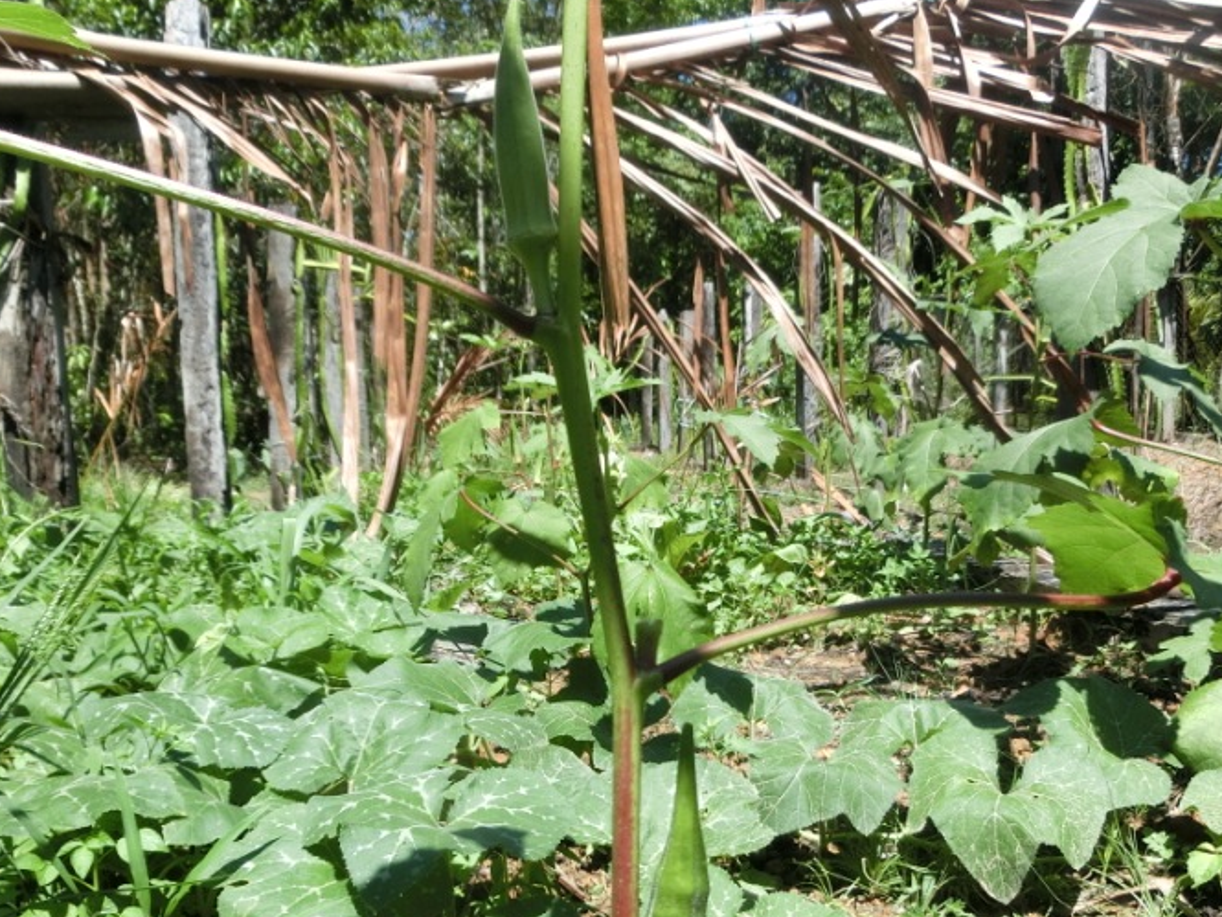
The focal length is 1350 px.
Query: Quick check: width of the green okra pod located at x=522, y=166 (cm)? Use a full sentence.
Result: For the green okra pod located at x=522, y=166, the width is 1.9 cm.
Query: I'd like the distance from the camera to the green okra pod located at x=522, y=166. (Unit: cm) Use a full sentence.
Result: The z-distance from the camera to the green okra pod located at x=522, y=166 is 51.5 cm.
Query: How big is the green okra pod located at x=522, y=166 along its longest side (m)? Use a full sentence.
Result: In the real world, the longest dimension of the green okra pod located at x=522, y=166 is about 0.119 m.
